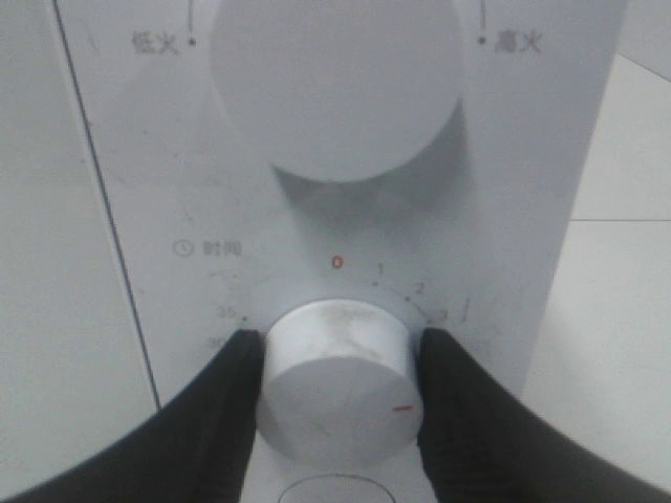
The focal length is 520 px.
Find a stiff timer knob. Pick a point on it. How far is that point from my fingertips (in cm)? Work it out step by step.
Where the fingertips would meet: at (336, 367), depth ≈ 12.0 cm
Stiff timer knob: at (332, 383), depth ≈ 10.6 cm
Ahead = object depth - fingertip depth = 10.6 - 12.0 = -1.4 cm
Right of the fingertips ≈ -0.1 cm
Down from the fingertips ≈ 0.0 cm
Straight-line distance = sqrt(ahead^2 + right^2 + down^2) = sqrt((-1.4)^2 + (-0.1)^2 + 0.0^2) = 1.4 cm
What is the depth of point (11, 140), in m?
0.10
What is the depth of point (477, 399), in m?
0.09
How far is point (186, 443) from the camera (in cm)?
7.3
